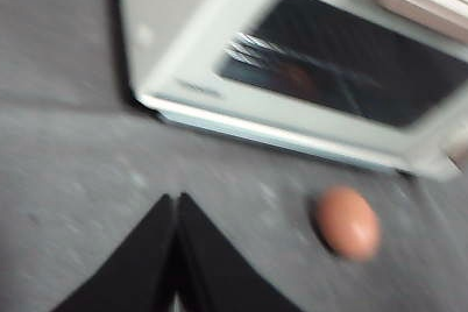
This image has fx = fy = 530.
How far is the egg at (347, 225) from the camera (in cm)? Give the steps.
Real span: about 4.8 cm
Edge pixels: (326, 243), (370, 206)
Span in pixels = sqrt((370 - 326)^2 + (243 - 206)^2) = 57 px
Distance = focal length * real span / span in pixels = 530 * 4.8 / 57 = 44.6 cm
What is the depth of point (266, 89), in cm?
41.5
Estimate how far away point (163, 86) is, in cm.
39.4
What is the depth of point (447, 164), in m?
0.535
